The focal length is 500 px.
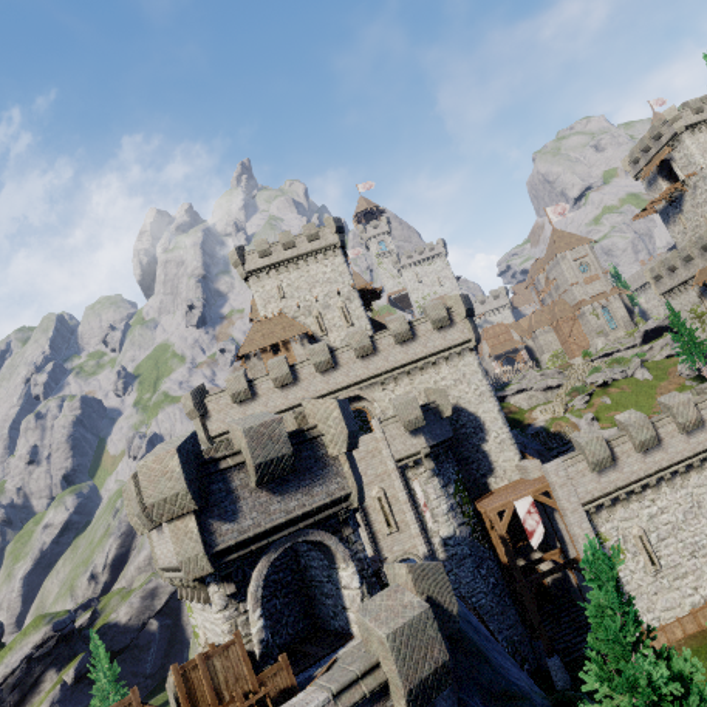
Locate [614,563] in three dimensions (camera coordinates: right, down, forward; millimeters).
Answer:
(5048, 4046, 9297)

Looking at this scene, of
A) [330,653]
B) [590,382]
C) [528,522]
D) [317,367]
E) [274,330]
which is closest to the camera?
[330,653]

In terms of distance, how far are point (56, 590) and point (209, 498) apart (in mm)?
90372

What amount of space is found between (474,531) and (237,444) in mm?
20141

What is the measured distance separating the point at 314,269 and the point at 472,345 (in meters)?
21.0

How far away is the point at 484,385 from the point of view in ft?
116

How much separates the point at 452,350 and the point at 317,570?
20.8m

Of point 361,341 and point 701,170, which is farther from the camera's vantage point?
point 701,170

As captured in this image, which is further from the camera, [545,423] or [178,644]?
[178,644]

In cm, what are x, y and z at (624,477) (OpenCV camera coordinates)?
(1561, 712, 2748)

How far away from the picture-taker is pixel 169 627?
234ft

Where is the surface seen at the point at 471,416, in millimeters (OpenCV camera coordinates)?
(8494, 4516, 34994)

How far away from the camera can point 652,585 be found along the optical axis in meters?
26.8

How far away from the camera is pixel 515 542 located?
3226 cm

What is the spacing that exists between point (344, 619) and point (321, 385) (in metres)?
19.3

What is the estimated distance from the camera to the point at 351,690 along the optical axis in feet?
36.3

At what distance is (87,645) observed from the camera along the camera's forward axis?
62.0 m

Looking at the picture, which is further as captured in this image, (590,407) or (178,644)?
(178,644)

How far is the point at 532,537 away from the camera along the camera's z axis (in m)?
27.9

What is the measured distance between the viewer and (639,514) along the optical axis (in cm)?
2752

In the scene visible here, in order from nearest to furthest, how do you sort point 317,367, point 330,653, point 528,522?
point 330,653
point 528,522
point 317,367

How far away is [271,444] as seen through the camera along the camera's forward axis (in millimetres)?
15976

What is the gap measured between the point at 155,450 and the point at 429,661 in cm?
952
